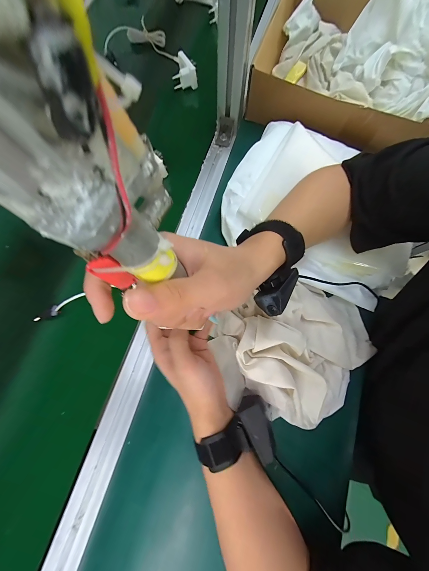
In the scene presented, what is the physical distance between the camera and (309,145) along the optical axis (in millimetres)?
364

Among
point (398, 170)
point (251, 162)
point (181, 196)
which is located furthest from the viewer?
point (181, 196)

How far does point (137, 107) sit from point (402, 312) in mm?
772

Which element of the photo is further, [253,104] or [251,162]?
[253,104]

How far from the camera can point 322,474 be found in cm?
29.1

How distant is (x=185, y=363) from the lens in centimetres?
23.8

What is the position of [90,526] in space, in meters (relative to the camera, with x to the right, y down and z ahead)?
(-0.154, 0.301, 0.284)

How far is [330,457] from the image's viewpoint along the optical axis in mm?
298

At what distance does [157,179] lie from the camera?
0.363ft

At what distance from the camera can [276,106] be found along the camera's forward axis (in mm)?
405

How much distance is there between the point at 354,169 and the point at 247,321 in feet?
0.758

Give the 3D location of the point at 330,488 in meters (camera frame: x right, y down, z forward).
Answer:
(0.146, 0.256, 0.286)

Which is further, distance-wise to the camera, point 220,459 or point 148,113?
point 148,113

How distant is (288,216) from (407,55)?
347mm

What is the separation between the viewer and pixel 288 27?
42.8 centimetres

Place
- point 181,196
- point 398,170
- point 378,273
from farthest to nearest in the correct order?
point 181,196, point 378,273, point 398,170

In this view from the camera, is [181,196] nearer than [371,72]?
No

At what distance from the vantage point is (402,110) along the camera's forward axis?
15.32 inches

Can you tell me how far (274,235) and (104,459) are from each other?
35.9 cm

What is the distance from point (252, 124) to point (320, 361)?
0.457 m

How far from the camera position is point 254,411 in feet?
0.858

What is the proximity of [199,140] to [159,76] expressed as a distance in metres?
0.165

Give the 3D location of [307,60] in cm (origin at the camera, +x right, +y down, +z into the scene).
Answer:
(17.6, -42.9, 43.2)
